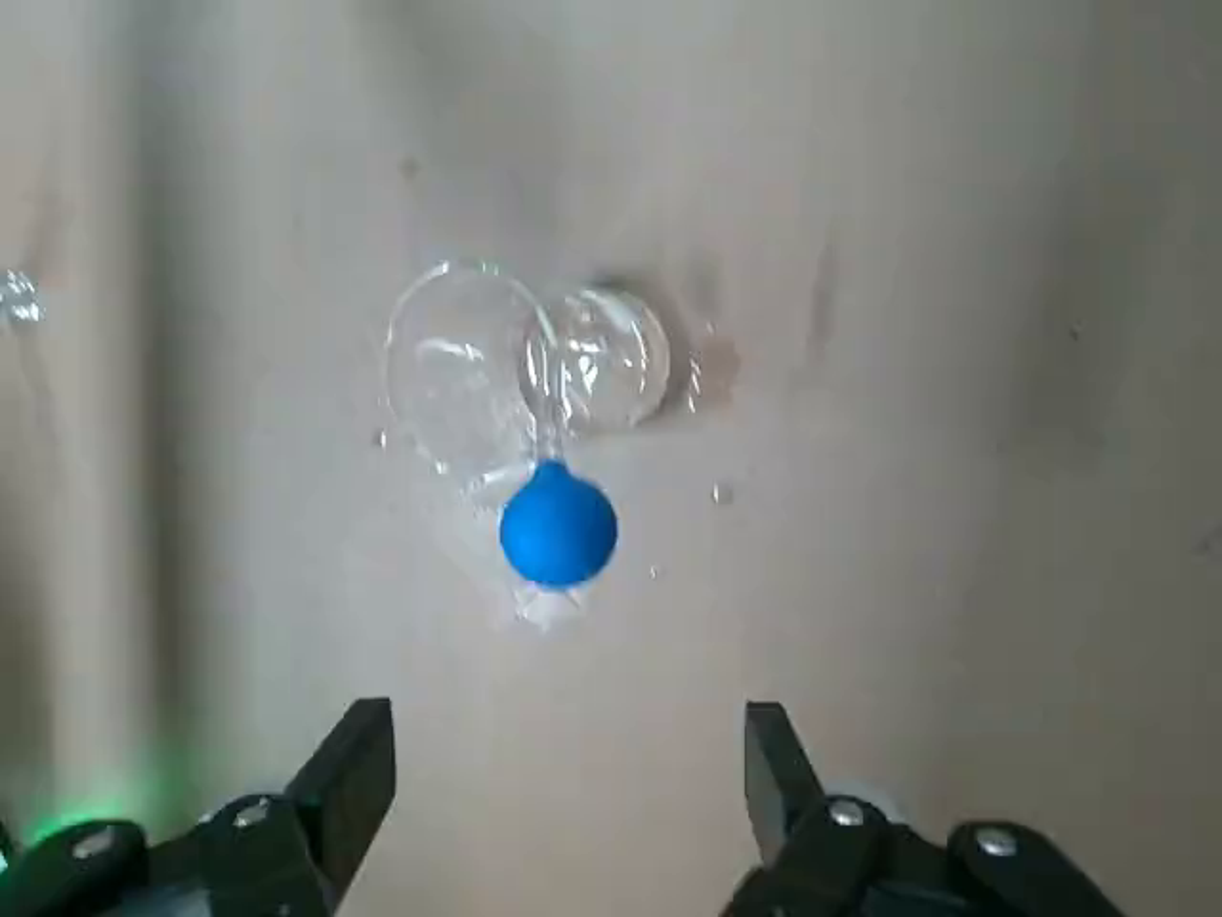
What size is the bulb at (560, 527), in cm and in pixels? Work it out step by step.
Real size ≈ 3.4 cm
Opposite edges: (520, 576), (596, 485)
Apparent size = √((596 - 520)² + (576 - 485)²) = 119 px
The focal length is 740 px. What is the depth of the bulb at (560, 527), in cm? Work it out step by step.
Distance = focal length × real size / apparent size = 740 × 3.4 / 119 = 21.1 cm
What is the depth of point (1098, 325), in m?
0.308
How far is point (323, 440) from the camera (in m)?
0.523
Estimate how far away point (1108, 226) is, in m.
0.302
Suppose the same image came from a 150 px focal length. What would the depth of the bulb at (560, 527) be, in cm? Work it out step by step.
Distance = focal length × real size / apparent size = 150 × 3.4 / 119 = 4.3 cm
